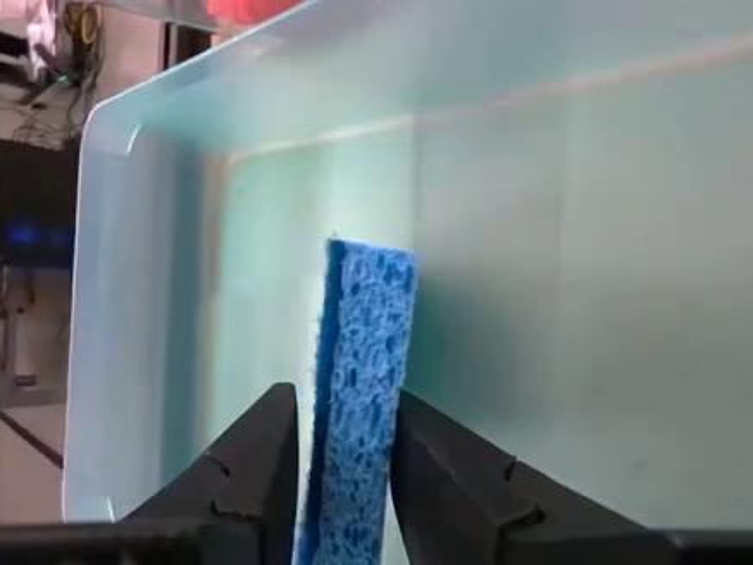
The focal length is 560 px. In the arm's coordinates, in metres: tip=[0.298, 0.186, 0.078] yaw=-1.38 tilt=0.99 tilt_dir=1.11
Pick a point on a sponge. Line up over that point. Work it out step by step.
Sponge: at (360, 414)
Where the gripper would land: (535, 414)
Gap right in the image ≈ 0.011 m (measured in the arm's xy plane; from this camera angle, the point appears left of the landing spot)
Gap up in the image ≈ 0.000 m
Image right, in the arm's axes = (cos(yaw), sin(yaw)) = (cos(-1.38), sin(-1.38)) = (0.190, -0.982)
Image up, in the arm's axes = (-sin(yaw), cos(yaw)) = (0.982, 0.190)
Move = gap right × image right + gap up × image up = 0.011 × (0.190, -0.982) + 0.000 × (0.982, 0.190) = (0.002, -0.011) m
Goal = tip + move = (0.298, 0.186) + (0.002, -0.011) = (0.300, 0.175) m
Length of the move = √(0.002² + (-0.011)²) = 0.011 m
Already lined up (within 0.02 m)? 0.011 < 0.02, so yes
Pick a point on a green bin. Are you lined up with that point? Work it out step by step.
Green bin: at (152, 259)
Where the gripper would land: (535, 414)
Gap right in the image ≈ -0.159 m
Gap up in the image ≈ 0.073 m
Image right, in the arm's axes = (cos(yaw), sin(yaw)) = (cos(-1.38), sin(-1.38)) = (0.190, -0.982)
Image up, in the arm's axes = (-sin(yaw), cos(yaw)) = (0.982, 0.190)
Move = gap right × image right + gap up × image up = -0.159 × (0.190, -0.982) + 0.073 × (0.982, 0.190) = (0.041, 0.170) m
Goal = tip + move = (0.298, 0.186) + (0.041, 0.170) = (0.339, 0.356) m
Length of the move = √(0.041² + 0.170²) = 0.175 m
Lined up (within 0.02 m)? 0.175 ≥ 0.02, so no
